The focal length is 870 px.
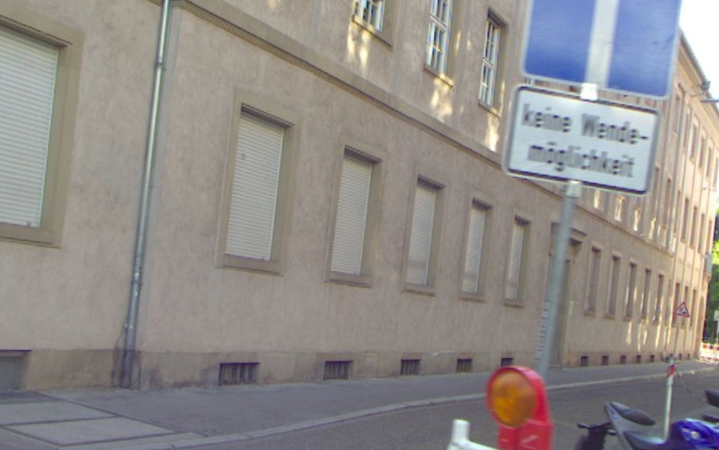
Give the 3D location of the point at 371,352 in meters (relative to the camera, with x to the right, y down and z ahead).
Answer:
(0.21, 2.28, 16.11)

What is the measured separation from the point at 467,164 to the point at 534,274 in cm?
580

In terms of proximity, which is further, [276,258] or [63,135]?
[276,258]

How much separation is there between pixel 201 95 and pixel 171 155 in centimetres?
93

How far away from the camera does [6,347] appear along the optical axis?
931 centimetres

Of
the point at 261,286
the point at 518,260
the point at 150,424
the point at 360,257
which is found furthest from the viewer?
the point at 518,260

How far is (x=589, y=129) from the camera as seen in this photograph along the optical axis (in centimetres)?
326

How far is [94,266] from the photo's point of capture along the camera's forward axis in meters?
10.4

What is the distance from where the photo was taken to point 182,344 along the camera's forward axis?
1143 cm

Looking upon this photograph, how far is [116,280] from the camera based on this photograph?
35.1 feet

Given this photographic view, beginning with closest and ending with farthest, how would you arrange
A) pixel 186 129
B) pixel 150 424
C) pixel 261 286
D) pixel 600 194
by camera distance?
pixel 600 194, pixel 150 424, pixel 186 129, pixel 261 286

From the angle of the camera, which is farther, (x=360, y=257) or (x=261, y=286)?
(x=360, y=257)

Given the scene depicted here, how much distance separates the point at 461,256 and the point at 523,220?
4057mm

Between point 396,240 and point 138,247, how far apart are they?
673cm

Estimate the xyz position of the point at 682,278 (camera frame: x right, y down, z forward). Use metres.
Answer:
(16.65, 2.71, 45.66)

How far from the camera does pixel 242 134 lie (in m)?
12.7

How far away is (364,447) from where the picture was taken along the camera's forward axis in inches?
363

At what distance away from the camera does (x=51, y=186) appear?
386 inches

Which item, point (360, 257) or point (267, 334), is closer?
point (267, 334)

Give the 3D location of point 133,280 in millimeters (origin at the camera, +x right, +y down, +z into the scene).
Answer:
(-2859, 679, 10902)

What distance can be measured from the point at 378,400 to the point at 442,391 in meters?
3.09

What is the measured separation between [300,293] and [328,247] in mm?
1031

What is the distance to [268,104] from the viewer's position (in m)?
12.8
